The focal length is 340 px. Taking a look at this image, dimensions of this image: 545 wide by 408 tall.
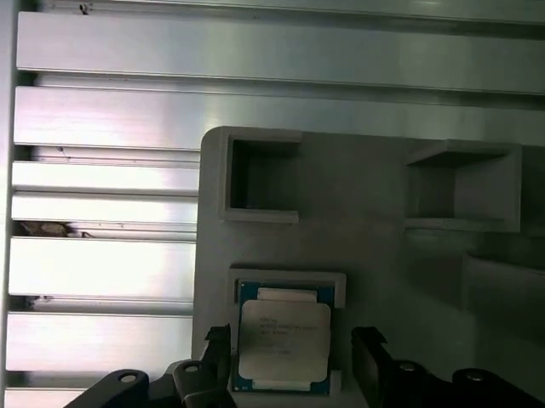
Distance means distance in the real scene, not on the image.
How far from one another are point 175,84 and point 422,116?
135 millimetres

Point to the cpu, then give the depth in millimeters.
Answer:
[283, 340], 160 millimeters

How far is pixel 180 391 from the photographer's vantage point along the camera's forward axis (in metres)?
0.090

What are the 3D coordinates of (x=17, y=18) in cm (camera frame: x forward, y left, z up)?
(17.7, 13.5, 10.1)

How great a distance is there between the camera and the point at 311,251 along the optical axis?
17.5cm

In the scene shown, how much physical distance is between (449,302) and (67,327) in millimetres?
204

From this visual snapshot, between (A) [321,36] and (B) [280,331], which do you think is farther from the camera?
(A) [321,36]

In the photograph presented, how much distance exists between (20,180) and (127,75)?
0.080 meters

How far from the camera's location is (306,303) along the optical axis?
161 mm

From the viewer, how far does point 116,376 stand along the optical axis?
9.7cm

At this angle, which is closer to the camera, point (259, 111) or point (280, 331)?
point (280, 331)

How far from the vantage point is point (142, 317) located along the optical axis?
17.8 centimetres

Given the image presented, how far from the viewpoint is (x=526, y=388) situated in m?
0.180

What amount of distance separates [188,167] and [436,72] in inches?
5.72

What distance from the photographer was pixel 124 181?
0.179 meters

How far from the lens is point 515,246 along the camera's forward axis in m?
0.180

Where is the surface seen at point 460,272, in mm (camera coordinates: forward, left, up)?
(178, -100, -34)
